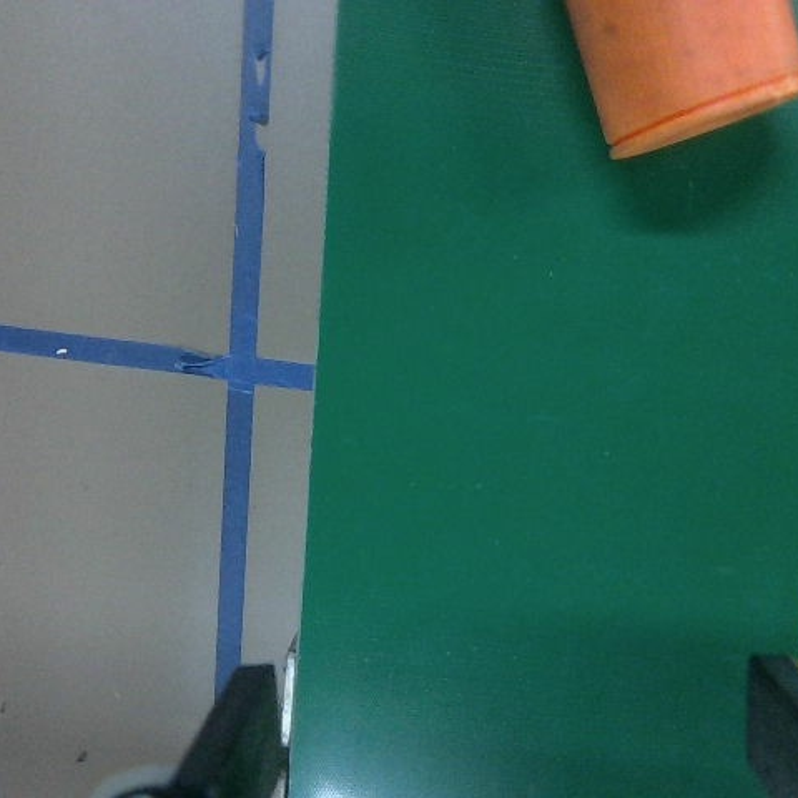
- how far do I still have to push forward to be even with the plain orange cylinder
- 0.013 meters.
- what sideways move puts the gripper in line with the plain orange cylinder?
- 0.036 meters to the right.
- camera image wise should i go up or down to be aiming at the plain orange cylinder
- Up.
